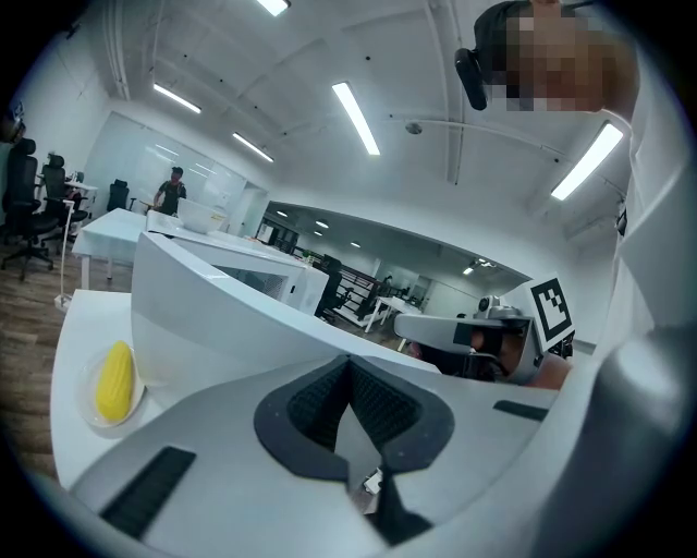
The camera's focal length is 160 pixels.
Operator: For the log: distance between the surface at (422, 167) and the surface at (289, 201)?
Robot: Roughly 3.74 meters
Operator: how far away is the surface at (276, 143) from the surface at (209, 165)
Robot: Roughly 1.98 meters
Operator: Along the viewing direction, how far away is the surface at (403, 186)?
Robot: Roughly 3.13 meters
